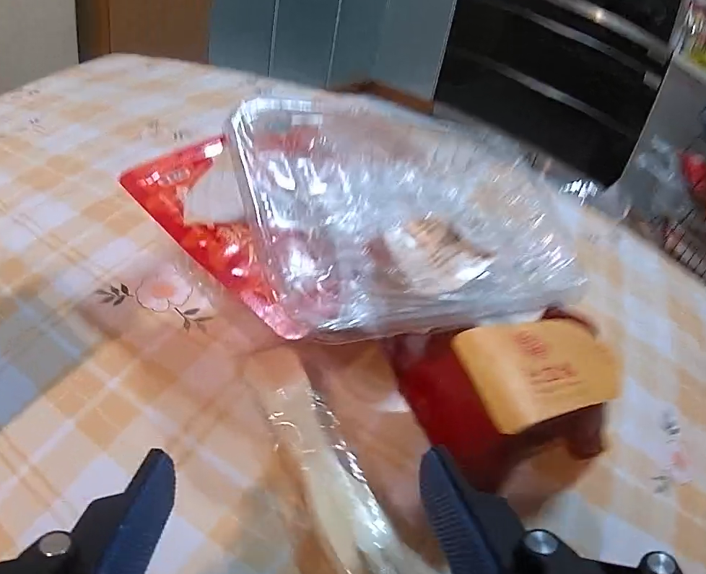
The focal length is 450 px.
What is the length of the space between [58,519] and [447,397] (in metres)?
0.156

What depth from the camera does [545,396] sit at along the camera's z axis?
0.149 meters

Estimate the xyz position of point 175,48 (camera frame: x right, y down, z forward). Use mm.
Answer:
(-430, -635, 966)

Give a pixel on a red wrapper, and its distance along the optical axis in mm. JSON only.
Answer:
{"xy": [199, 221], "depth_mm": 194}

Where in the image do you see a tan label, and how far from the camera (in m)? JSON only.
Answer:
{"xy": [538, 372], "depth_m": 0.157}

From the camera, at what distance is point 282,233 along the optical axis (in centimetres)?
17.6

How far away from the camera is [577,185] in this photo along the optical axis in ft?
3.944

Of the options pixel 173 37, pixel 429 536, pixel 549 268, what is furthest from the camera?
pixel 173 37

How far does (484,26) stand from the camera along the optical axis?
5.248ft

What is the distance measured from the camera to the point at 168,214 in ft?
0.624

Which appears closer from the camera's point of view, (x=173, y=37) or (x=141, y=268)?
(x=141, y=268)

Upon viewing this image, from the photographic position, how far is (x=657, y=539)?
16.3 cm

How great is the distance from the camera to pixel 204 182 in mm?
213

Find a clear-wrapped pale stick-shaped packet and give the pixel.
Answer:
(336, 493)

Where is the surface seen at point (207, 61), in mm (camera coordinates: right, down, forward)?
(-381, -644, 1083)

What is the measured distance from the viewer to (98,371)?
0.177 metres

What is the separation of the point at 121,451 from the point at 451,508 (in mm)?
133

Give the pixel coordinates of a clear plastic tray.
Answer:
[387,211]

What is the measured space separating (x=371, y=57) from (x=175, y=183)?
201.0 centimetres

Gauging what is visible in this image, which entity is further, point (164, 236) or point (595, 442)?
point (164, 236)
